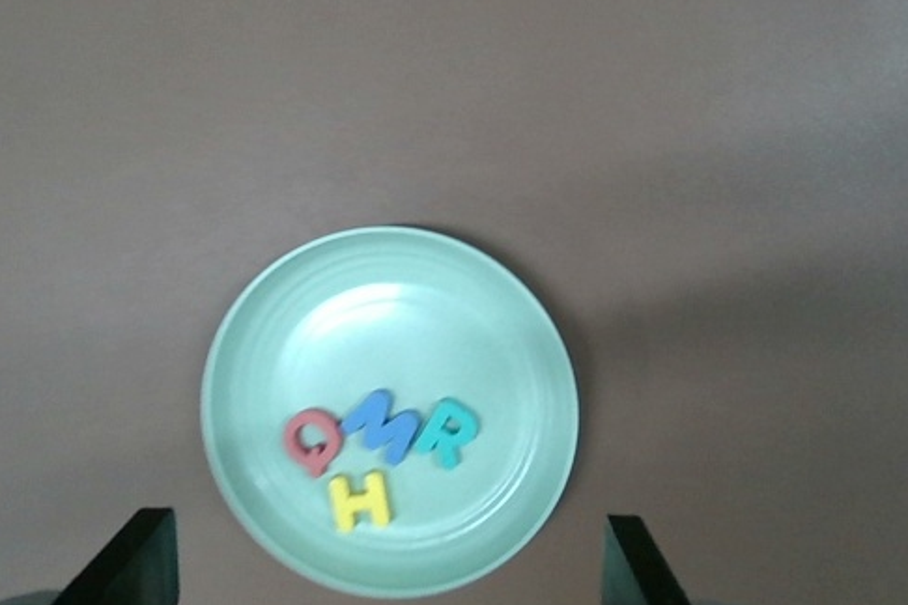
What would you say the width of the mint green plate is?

199 mm

